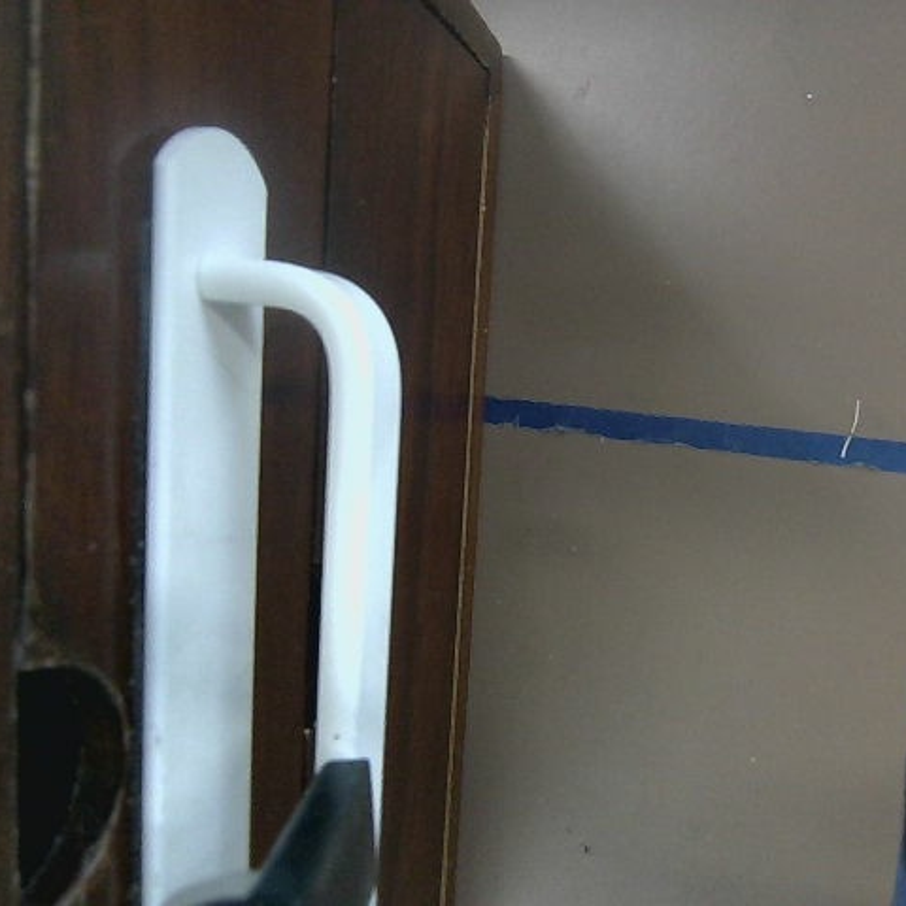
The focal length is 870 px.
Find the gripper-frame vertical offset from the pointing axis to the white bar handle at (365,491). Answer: up 5.4 cm
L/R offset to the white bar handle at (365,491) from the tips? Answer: left 4.5 cm
